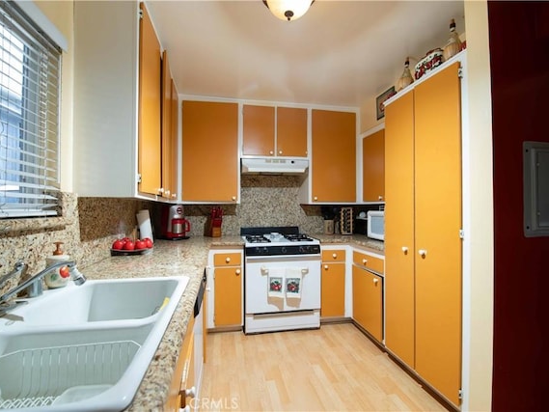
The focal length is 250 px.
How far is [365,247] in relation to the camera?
91.7 inches

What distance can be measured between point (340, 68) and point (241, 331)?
2511 millimetres

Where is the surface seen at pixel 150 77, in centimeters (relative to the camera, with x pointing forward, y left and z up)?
(142, 71, 73)

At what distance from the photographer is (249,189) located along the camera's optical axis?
9.79 feet

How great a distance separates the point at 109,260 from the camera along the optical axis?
1545 millimetres

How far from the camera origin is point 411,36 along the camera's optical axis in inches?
66.5

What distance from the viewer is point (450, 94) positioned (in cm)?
141

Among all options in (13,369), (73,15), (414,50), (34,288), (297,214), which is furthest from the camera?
(297,214)

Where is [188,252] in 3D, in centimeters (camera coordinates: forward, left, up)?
(187, 64, -35)

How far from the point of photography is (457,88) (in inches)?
53.7

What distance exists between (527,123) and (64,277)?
2.20m

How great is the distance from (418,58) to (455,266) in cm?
158

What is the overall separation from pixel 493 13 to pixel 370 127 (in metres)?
1.51

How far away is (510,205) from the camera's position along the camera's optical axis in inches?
47.4

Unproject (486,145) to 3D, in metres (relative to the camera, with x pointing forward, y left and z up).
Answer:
(1.21, -1.01, 0.29)

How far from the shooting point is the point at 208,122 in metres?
2.60

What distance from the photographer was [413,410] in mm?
1490

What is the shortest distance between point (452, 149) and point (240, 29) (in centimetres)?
147

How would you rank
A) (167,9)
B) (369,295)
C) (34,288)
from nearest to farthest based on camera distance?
(34,288), (167,9), (369,295)

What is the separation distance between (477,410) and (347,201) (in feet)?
6.38

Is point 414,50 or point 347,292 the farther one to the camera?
point 347,292

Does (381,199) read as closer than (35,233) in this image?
No
